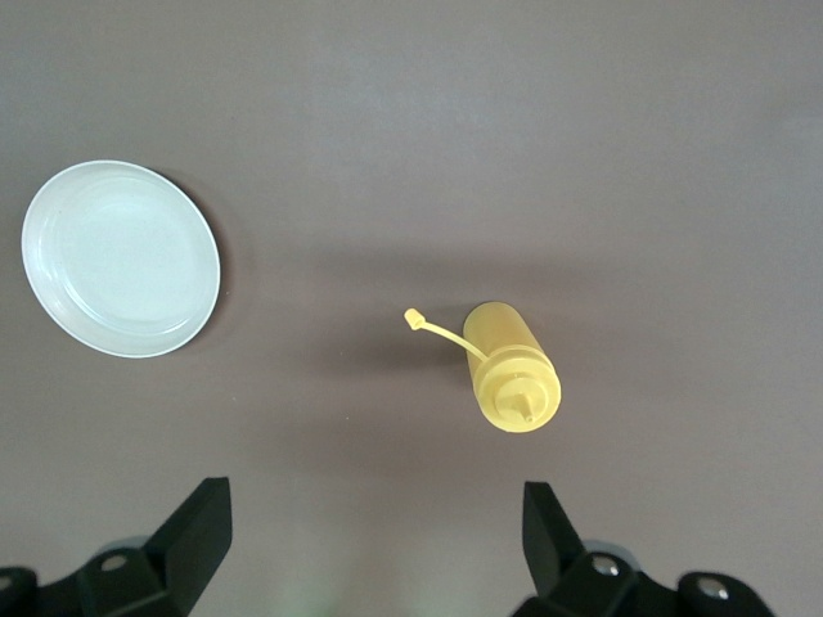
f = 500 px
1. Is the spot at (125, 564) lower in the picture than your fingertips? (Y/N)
Y.
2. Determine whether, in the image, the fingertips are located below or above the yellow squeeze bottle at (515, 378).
In the image, the fingertips are below the yellow squeeze bottle at (515, 378).
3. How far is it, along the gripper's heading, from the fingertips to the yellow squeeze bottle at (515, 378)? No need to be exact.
Close to 8 in.
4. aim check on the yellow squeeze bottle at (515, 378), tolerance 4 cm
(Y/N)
N
